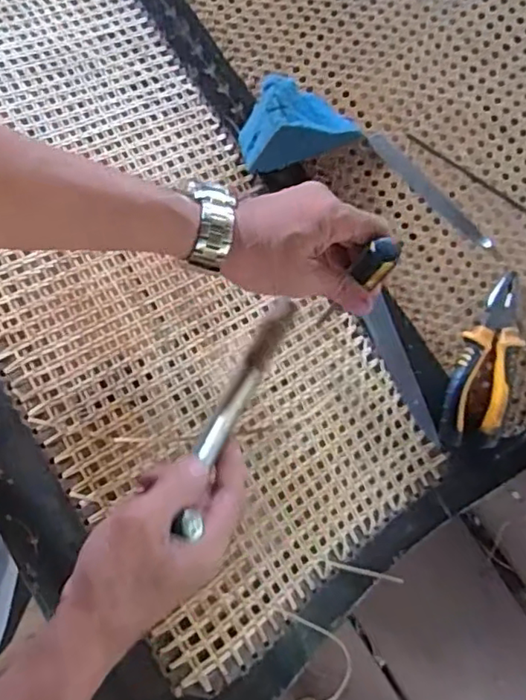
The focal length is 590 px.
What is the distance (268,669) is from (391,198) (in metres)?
0.420

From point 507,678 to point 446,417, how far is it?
1.017 metres

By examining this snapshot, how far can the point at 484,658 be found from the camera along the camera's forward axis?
131.8 centimetres

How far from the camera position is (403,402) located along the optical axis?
0.571m

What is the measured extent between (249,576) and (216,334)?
0.195 m

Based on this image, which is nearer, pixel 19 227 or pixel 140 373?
pixel 19 227

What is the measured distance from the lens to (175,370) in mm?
482

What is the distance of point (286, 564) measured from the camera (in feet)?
1.575

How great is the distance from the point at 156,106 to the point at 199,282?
0.619ft

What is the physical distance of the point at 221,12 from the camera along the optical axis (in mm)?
590

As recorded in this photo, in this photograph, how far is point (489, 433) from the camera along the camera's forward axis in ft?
1.833

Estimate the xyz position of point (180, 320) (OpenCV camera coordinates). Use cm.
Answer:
(-7.2, -2.6, 49.8)

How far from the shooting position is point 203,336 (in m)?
0.504

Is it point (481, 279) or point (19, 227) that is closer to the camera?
point (19, 227)

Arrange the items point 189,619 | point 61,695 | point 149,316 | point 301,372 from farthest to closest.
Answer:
point 301,372
point 149,316
point 189,619
point 61,695

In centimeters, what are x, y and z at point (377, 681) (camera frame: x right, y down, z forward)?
(22.3, 67.5, 128.5)

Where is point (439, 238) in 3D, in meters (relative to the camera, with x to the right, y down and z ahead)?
(0.162, -0.107, 0.583)

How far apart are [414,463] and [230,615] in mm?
225

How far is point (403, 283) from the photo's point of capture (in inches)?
22.86

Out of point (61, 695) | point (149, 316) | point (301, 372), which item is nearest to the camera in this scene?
point (61, 695)

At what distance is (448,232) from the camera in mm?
583

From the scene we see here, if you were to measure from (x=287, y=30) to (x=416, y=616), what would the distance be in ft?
3.887

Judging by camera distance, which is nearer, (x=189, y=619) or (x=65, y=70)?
(x=189, y=619)
